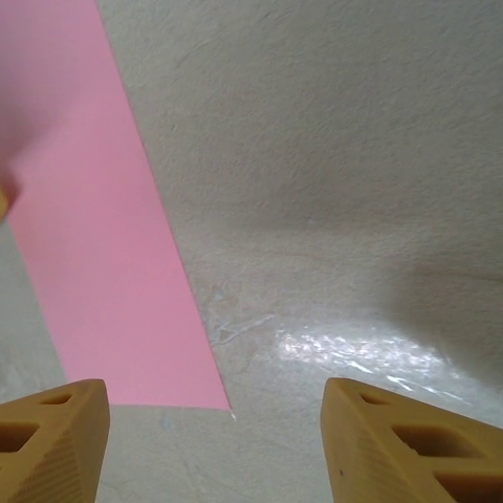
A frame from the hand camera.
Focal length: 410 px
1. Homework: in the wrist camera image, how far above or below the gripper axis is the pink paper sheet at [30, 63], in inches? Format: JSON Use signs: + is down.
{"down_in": -2.6}
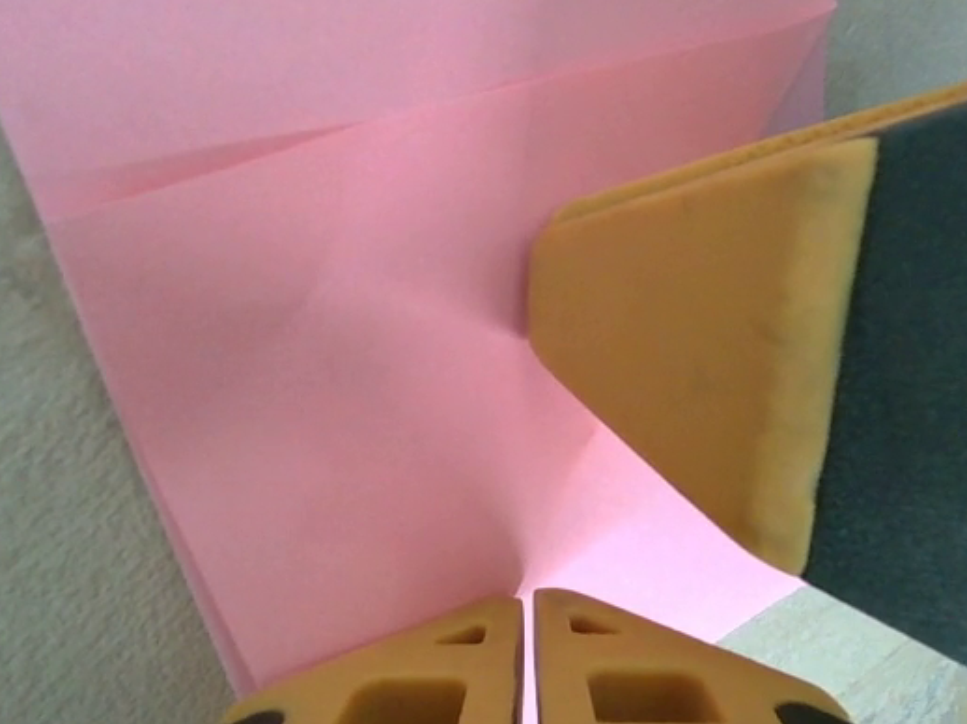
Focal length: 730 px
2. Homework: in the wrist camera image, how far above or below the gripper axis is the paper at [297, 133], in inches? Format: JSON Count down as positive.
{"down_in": -2.4}
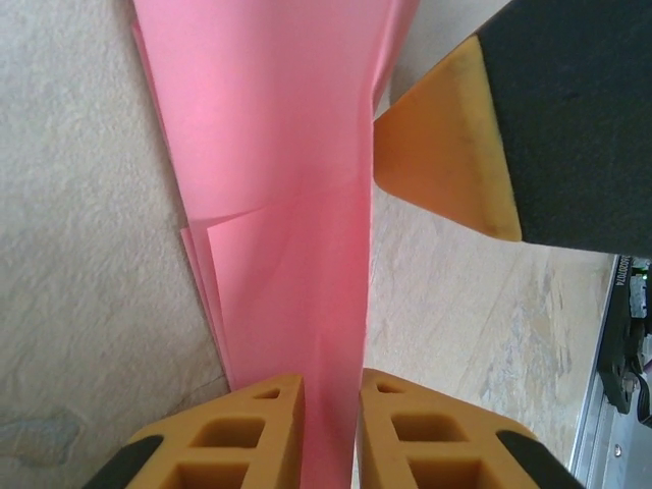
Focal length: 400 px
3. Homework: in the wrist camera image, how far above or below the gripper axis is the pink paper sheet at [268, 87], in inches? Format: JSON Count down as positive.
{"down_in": -2.5}
